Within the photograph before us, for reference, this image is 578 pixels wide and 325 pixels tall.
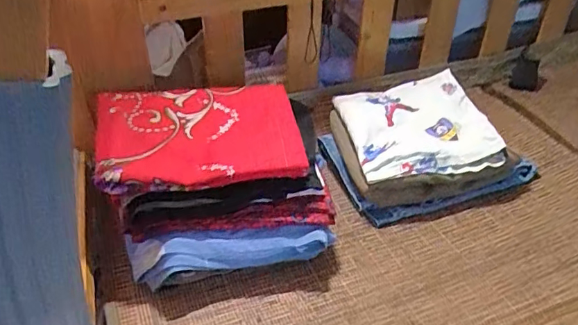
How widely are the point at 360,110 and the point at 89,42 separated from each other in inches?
17.41

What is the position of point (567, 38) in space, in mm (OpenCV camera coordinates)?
(567, -252, 1026)

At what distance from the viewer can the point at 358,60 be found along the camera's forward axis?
0.917 m

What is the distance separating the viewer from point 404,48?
92.2cm

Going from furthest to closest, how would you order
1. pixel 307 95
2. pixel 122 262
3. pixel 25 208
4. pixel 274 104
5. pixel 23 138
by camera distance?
pixel 307 95 → pixel 122 262 → pixel 274 104 → pixel 25 208 → pixel 23 138

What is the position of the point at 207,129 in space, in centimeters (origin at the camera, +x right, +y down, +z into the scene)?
(-10.5, -4.2, 63.4)

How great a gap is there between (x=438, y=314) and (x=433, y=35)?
542 mm

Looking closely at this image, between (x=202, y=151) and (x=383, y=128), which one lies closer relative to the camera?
(x=202, y=151)

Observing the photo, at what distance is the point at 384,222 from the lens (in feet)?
2.327

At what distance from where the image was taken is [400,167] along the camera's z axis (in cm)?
69.1

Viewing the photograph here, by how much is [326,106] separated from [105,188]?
1.499 ft

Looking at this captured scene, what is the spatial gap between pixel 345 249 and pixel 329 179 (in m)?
0.133

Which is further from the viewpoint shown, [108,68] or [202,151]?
[108,68]

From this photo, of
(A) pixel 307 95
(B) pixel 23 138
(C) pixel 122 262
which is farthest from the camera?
(A) pixel 307 95

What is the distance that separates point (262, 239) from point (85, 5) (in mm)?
386

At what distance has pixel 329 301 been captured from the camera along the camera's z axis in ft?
2.012

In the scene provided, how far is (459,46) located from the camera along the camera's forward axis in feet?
3.132

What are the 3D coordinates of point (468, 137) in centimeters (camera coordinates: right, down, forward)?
(26.6, -3.7, 74.3)

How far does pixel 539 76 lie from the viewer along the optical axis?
0.990 m

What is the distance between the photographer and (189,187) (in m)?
0.576

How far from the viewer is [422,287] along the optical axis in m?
0.634

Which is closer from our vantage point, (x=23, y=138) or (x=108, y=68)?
(x=23, y=138)

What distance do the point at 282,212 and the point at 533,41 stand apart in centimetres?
69.9
